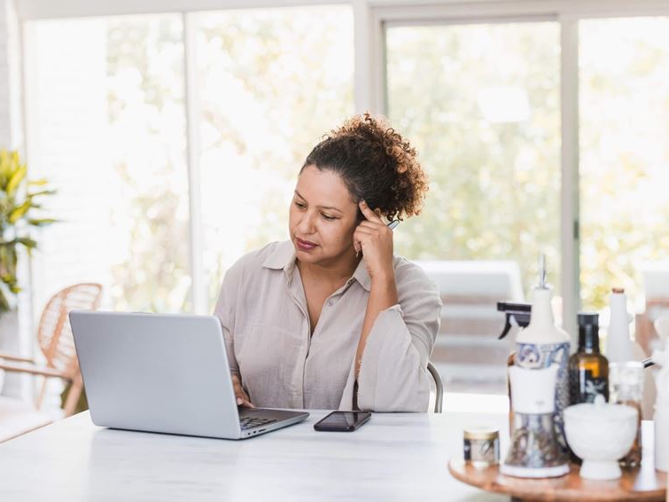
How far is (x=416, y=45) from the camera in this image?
4.49 metres

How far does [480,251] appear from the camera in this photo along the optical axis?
444 centimetres

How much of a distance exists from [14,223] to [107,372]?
295cm

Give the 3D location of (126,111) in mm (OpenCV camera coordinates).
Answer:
(-1087, -729, 5015)

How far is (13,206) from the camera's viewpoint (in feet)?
15.2

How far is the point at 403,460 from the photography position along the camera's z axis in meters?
1.68

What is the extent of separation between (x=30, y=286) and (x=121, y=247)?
0.50m

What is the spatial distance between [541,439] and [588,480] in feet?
0.29

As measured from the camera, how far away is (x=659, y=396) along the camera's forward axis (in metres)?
1.44

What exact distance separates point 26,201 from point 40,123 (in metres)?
0.57

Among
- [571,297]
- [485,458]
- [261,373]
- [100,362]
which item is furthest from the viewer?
[571,297]

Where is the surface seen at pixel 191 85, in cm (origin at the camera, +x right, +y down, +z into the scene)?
(-71, -82, 475)

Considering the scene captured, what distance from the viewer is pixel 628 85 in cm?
427

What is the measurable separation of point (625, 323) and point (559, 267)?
113 inches

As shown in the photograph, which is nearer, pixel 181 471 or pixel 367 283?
pixel 181 471

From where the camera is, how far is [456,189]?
4.47 metres

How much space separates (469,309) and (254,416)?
8.32 ft

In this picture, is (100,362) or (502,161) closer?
(100,362)

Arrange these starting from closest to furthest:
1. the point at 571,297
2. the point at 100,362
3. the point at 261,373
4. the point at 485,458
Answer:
the point at 485,458 < the point at 100,362 < the point at 261,373 < the point at 571,297

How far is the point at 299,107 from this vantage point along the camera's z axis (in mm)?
4670

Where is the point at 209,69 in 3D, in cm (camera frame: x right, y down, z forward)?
(-62, -90, 478)

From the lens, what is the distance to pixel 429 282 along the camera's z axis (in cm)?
242

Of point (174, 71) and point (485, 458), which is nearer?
point (485, 458)
